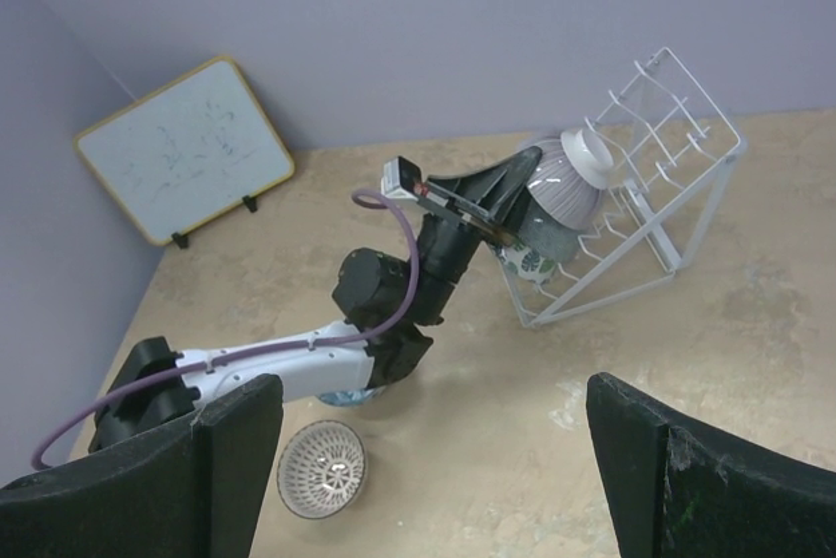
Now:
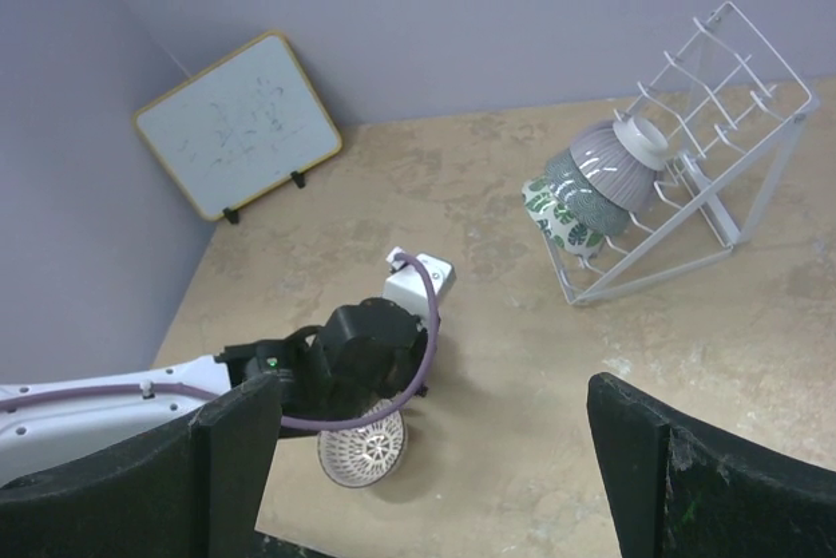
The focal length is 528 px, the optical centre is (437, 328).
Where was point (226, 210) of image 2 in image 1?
[175, 235]
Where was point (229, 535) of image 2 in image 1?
on the gripper
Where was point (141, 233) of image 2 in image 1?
[83, 259]
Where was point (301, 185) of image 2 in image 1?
[253, 209]
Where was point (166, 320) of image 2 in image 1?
[111, 349]
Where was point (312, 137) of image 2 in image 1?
[264, 161]
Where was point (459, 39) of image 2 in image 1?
[411, 70]
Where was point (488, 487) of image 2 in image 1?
[449, 512]
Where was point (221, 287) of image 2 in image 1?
[170, 313]
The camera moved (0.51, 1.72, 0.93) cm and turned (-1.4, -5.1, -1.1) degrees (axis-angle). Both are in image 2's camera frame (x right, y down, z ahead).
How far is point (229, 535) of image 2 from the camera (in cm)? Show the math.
Match in image 1: it moves with the camera, so can't triangulate
Depth ≈ 11.5 cm
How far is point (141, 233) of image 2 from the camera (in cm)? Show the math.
Match in image 1: (83, 259)
Lens distortion: small
Corrected for the turn = (83, 259) rotated by (1.4, 5.1, 1.1) degrees = (148, 244)
Shift in y = 244 - 233 = 11 px
Pixels from centre = 244 - 328 = -84 px
Depth = (focal length · move down - pixels from centre · move ahead) / shift = (528 · 1.72 - (-84) · 0.93) / 11 = (908.16 - (-78.12)) / 11 = 986.28 / 11 = 89.7 cm
